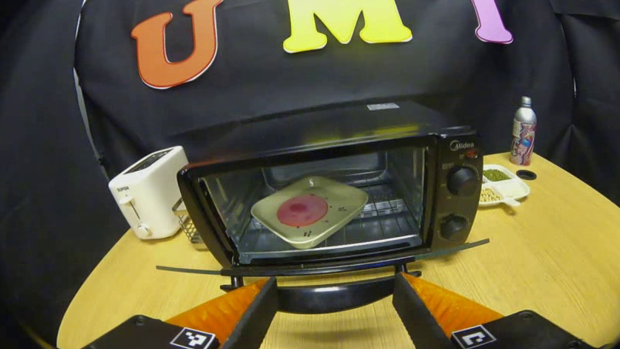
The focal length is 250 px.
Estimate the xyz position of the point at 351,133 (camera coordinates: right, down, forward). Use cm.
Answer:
(4.1, -4.6, 24.0)

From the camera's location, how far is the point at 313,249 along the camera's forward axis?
300mm

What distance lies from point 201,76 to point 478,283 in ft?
2.45

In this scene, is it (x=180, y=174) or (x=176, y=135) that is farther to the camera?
(x=176, y=135)

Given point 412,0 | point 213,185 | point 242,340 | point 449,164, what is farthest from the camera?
point 412,0

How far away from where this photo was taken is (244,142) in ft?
0.96

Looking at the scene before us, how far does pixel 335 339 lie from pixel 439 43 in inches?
28.59

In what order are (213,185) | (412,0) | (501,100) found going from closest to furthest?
(213,185) < (412,0) < (501,100)

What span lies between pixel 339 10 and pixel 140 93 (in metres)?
0.61

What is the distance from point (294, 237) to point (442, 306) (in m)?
0.23

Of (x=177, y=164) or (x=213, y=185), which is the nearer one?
(x=213, y=185)

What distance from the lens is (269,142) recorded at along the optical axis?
265 mm

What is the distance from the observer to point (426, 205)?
240 mm

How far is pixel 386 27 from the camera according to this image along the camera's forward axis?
502 mm

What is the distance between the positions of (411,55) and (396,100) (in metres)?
0.14

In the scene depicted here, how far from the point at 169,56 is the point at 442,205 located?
2.455ft

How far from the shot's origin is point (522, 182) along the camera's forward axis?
348 millimetres

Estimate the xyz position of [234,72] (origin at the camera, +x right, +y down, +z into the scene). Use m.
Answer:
(-0.199, -0.295, 0.564)

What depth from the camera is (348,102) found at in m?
0.58

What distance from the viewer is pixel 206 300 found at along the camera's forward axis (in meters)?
0.28

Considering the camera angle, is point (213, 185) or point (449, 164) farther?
point (213, 185)

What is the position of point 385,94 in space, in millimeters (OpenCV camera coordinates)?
(185, -230, 570)

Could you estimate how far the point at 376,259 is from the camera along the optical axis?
27.9 cm
